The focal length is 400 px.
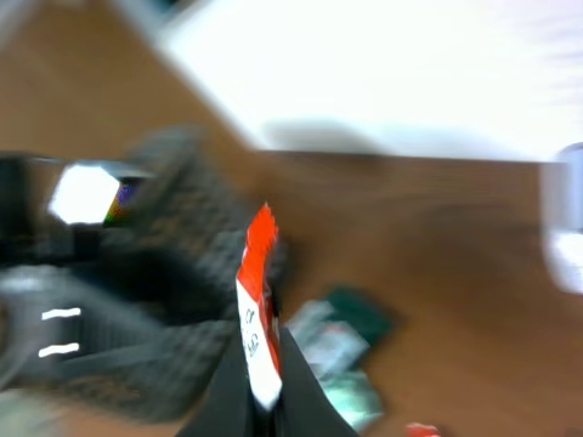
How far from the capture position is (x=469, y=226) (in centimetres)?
50.3

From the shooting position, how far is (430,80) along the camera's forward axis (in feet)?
1.627

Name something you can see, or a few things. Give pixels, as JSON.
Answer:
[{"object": "packet", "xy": [259, 298]}]

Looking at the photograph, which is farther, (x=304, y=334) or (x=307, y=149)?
(x=307, y=149)

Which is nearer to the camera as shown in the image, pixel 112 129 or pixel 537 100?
pixel 537 100

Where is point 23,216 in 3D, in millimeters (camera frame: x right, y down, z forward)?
(-198, -1, 272)

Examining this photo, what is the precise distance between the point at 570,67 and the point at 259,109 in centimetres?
59.1

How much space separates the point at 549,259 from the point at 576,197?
0.083m

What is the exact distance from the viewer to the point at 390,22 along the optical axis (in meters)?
0.455

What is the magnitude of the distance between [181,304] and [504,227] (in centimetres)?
37.2

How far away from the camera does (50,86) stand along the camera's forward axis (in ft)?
2.525

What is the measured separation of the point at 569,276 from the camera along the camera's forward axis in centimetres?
39.9

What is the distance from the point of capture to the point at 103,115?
32.87 inches

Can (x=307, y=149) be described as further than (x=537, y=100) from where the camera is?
Yes

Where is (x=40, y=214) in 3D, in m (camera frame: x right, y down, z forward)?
(-0.190, -0.003, 0.280)

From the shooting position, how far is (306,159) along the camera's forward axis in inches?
34.13

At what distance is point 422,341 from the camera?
0.447 metres

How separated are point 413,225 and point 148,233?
0.353 metres
